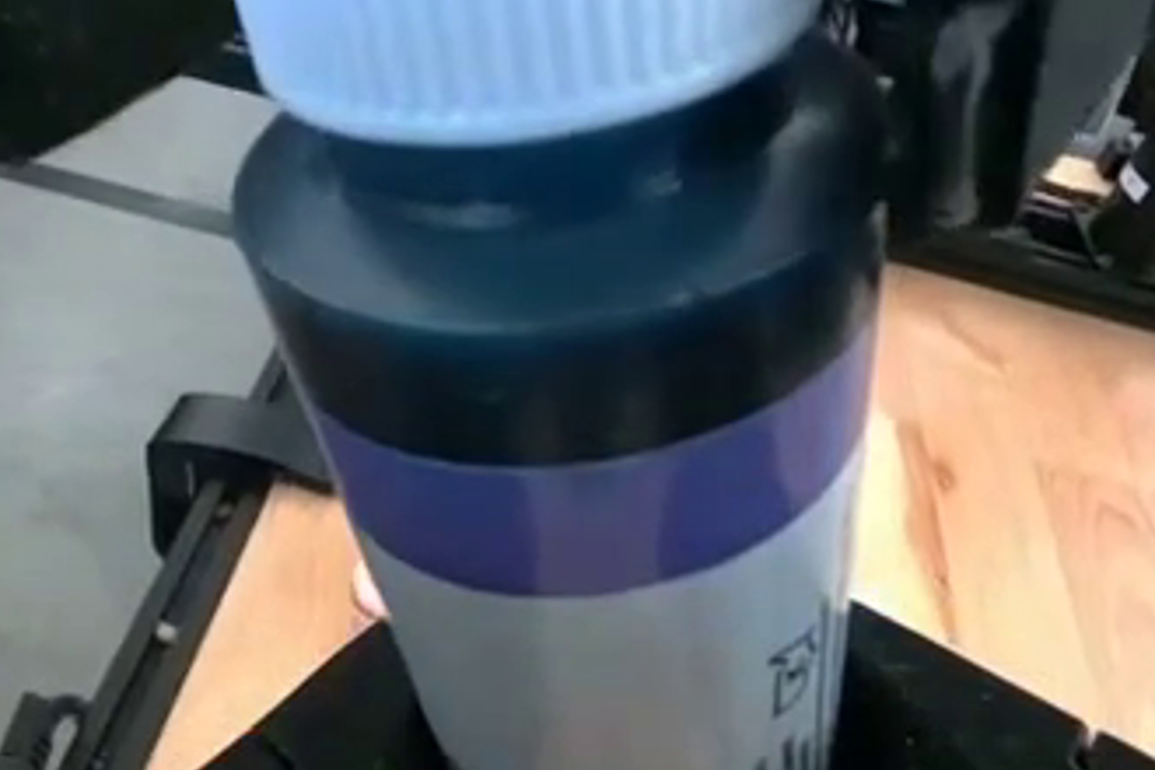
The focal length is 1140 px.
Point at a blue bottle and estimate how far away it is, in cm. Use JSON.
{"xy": [558, 222], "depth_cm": 5.3}
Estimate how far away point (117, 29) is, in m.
0.09
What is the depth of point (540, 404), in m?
0.05
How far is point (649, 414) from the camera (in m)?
0.06
